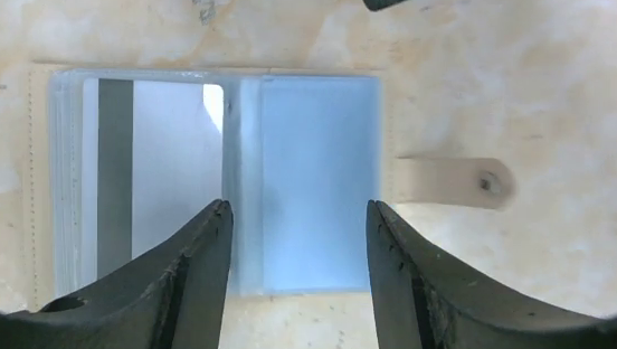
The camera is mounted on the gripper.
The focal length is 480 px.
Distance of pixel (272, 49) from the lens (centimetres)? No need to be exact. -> It's 21 centimeters away.
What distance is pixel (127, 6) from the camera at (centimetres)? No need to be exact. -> Estimated at 20 centimeters.
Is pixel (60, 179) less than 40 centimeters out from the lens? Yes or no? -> yes
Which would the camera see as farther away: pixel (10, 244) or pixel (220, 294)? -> That's pixel (10, 244).
